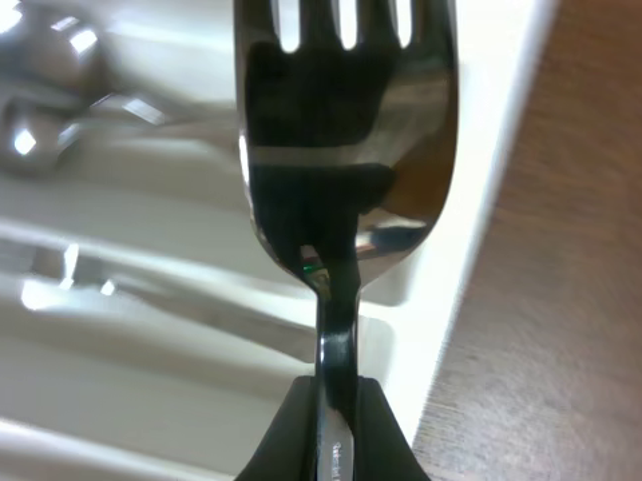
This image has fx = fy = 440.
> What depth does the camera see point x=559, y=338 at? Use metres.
Somewhere near 0.213 metres.
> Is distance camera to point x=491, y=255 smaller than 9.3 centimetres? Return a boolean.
false
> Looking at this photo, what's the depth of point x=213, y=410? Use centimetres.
I'd say 23.0 centimetres.
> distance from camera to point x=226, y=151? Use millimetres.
201 millimetres or so.
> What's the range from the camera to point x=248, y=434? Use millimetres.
Close to 222 millimetres.
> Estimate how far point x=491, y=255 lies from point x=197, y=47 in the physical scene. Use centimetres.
About 16.7 centimetres.
